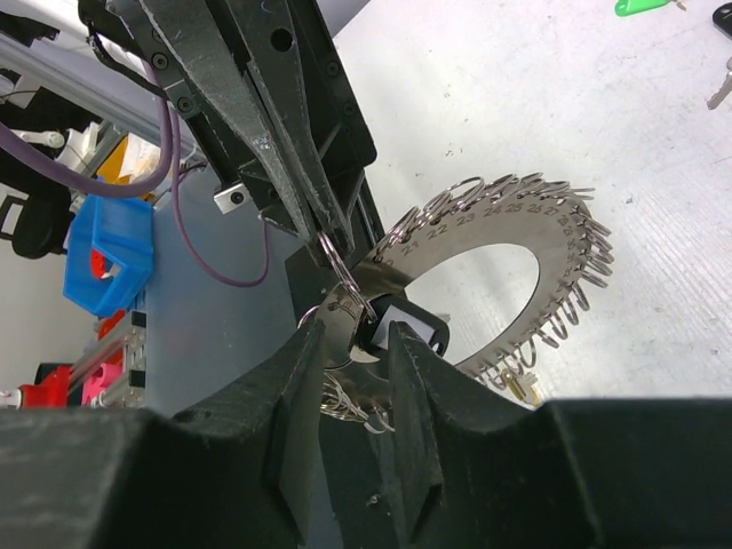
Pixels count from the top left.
Q1. What distance is the surface at (118, 436) from the camera at (cm)? No need to be exact. Spell it out.
A1. three centimetres

Q2. Can you tell me which is farther away, the surface at (343, 22) or the surface at (275, 140)?
A2. the surface at (343, 22)

Q3. The surface at (268, 376) is how far from the camera (cm)? No need to be exact. Spell it out.
A3. nine centimetres

Q4. please estimate depth for the surface at (335, 528)
Measure in cm. No need to be exact. Spell it out.
A4. forty-five centimetres

Q5. camera to the surface at (264, 523) distance pls
Measure in cm. No need to be exact. Spell it out.
A5. seven centimetres

Q6. I'd like the distance from the camera to the surface at (580, 167). Measure in cm. No need to be exact. Spell it out.
A6. forty centimetres

